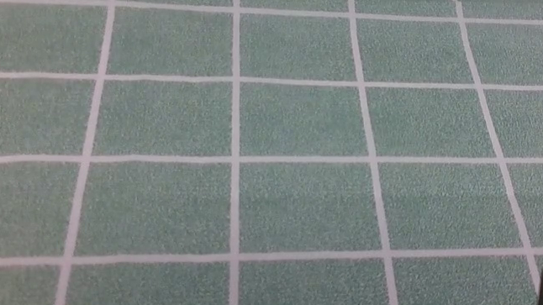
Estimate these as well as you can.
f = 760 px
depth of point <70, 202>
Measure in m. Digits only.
0.245

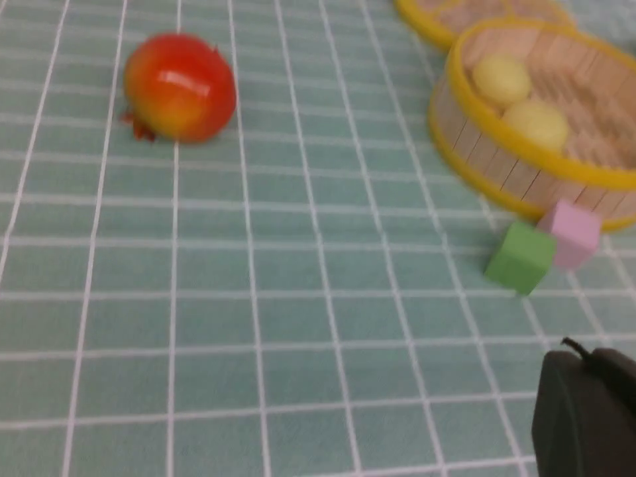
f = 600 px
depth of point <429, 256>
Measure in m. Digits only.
0.420

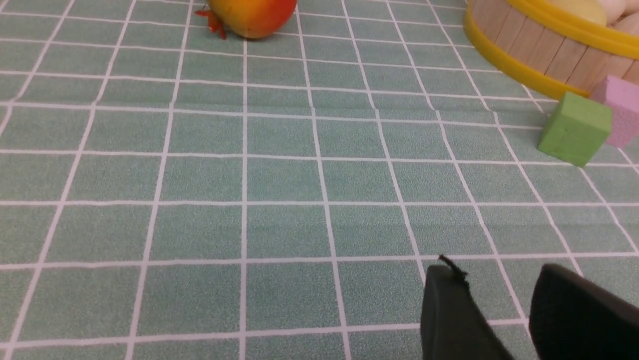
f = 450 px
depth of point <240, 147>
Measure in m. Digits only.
0.286

